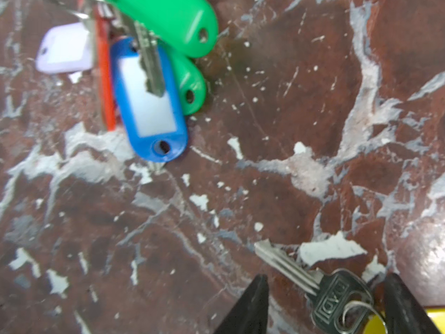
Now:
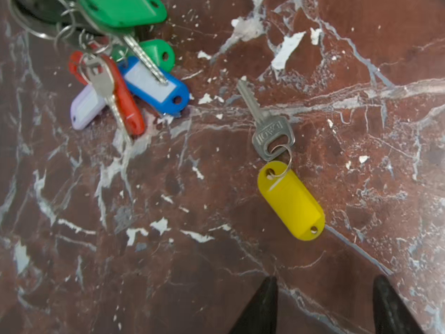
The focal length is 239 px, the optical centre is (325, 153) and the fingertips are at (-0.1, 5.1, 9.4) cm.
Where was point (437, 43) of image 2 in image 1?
out of view
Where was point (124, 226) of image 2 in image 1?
[18, 240]
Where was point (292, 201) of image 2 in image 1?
out of view
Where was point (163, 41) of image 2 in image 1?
[201, 74]
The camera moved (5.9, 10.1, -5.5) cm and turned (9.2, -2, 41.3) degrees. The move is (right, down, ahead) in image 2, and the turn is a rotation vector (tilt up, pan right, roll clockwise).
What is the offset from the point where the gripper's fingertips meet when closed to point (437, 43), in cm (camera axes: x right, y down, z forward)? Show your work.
In image 1: out of view, so can't triangulate
Depth by eye ≈ 13.1 cm
Right of the camera ≈ 6.1 cm
Down from the camera ≈ -5.6 cm
Offset = (right, down, depth) - fingertips = (6.1, -5.6, 13.1) - (-0.1, 5.1, 9.4) = (6.2, -10.7, 3.7) cm
Between the fingers? no
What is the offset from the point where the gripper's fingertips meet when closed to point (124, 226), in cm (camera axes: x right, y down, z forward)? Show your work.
In image 1: (18, 240)
Lens distortion: small
Corrected for the turn = (18, 240) rotated by (-9.2, 2, -41.3) degrees = (155, 485)
Parallax in y = 485 - 226 = 259 px
Pixels from centre = 485 - 153 = 332 px
Depth = (focal length · move down - pixels from centre · move ahead) / parallax = (239 · 10.1 - 332 · (-5.5)) / 259 = (2413.9 - (-1826)) / 259 = 4239.9 / 259 = 16.4 cm
Right of the camera ≈ -13.9 cm
Down from the camera ≈ 4.7 cm
Offset = (right, down, depth) - fingertips = (-13.9, 4.7, 16.4) - (-0.1, 5.1, 9.4) = (-13.8, -0.4, 7.0) cm
Between the fingers? no
